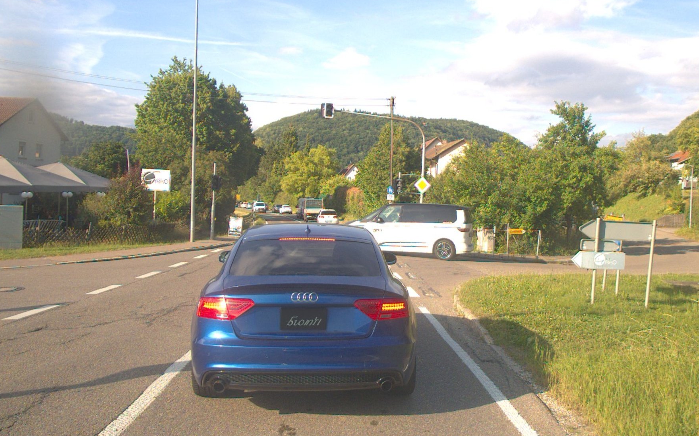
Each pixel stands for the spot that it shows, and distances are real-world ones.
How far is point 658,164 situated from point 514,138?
45728mm

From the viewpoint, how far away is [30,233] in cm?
2418

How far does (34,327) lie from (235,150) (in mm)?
61720

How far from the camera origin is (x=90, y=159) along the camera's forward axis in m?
49.0

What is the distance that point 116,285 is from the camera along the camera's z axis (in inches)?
543

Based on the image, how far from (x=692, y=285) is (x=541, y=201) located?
11435 mm

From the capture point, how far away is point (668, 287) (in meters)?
15.4

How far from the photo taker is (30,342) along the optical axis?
25.9 ft

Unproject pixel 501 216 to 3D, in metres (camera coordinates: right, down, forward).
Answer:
(6.59, -0.07, 27.60)

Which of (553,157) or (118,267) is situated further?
(553,157)

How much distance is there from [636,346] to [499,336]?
1551mm

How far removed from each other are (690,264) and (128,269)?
20382 millimetres

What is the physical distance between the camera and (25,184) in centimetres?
2862

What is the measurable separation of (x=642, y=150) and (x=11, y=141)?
67.7 meters

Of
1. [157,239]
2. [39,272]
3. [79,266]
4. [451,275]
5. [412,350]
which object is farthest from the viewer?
[157,239]

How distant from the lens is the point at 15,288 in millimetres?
13649

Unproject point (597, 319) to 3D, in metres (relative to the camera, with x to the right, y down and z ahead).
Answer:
(3.68, 1.44, 9.42)

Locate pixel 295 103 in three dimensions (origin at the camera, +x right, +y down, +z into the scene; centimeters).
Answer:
(-411, -825, 4859)

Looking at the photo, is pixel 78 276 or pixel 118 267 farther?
pixel 118 267

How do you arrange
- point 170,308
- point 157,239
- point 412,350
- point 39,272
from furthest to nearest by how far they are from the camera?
point 157,239 > point 39,272 > point 170,308 > point 412,350

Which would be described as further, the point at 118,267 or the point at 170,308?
the point at 118,267

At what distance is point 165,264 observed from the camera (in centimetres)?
1954

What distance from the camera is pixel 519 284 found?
12782 mm
